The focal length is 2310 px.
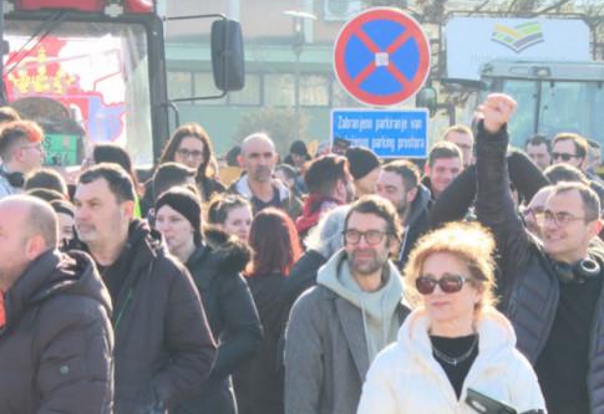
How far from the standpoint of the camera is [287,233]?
1161 cm

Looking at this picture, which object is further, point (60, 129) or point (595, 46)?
point (595, 46)

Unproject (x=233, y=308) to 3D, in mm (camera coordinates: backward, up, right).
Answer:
(-10445, -463, -310)

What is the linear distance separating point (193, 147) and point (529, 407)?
26.2 feet

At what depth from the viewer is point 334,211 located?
10507 millimetres

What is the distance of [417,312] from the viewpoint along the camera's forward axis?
7520mm

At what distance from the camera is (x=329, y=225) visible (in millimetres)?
10524

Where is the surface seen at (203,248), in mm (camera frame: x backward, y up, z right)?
(-10559, -188, -451)

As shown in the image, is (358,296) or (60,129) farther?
(60,129)

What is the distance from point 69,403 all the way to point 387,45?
853 cm

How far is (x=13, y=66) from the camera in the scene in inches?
677

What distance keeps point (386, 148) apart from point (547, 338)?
6.25 meters

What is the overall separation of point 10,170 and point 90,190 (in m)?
4.34

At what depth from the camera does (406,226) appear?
41.5 feet

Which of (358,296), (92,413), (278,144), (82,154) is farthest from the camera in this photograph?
(278,144)

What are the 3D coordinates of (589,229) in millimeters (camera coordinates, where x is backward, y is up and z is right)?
(-9630, -94, 1199)

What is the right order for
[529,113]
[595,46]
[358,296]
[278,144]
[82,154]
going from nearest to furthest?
[358,296]
[82,154]
[529,113]
[595,46]
[278,144]

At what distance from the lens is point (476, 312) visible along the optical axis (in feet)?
24.7

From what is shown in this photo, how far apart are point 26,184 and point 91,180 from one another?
2661 mm

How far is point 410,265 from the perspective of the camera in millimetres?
7652

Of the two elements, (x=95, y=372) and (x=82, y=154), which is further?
(x=82, y=154)

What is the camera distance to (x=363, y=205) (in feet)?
30.0

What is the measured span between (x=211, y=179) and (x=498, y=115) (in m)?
6.29
